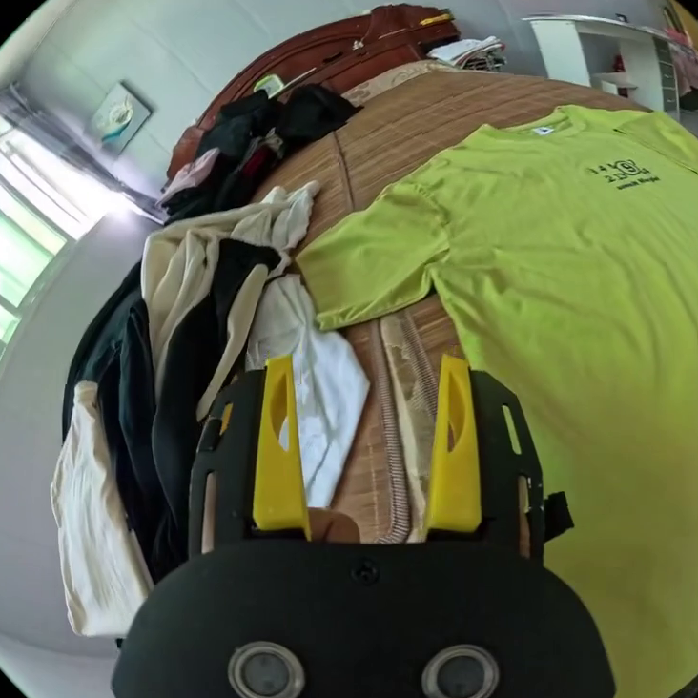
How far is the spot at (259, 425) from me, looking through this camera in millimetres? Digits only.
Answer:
85
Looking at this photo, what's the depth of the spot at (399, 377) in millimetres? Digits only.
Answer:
223
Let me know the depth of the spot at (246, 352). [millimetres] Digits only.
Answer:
303
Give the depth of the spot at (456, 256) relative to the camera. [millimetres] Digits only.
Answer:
244
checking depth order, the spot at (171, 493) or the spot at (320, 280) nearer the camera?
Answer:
spot at (171, 493)
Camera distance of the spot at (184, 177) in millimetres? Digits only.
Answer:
854
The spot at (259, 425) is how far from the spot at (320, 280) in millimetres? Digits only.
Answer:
299
